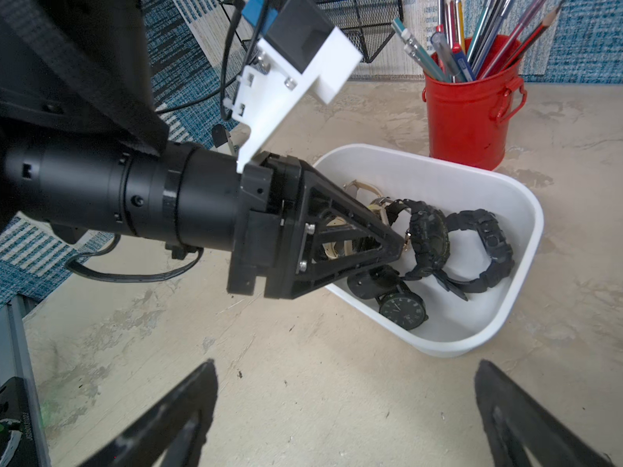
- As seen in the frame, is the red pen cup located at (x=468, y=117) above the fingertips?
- Yep.
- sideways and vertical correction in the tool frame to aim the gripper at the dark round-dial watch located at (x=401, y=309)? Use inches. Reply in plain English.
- In the gripper's own frame, pointing the fingers straight at the dark round-dial watch located at (x=401, y=309) calls for a shift of 1.9 inches right and 2.9 inches down.
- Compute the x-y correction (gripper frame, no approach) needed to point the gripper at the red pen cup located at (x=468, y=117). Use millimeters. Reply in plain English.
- In the gripper's own frame, pointing the fingers straight at the red pen cup located at (x=468, y=117) calls for a shift of 128 millimeters right and 64 millimeters up.
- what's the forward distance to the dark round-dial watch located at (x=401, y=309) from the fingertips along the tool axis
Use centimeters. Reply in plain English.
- Moving straight along its axis, the tool tip reaches the level of the dark round-dial watch located at (x=401, y=309) after 11.6 centimeters.
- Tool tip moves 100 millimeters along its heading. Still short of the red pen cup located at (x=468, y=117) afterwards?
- yep
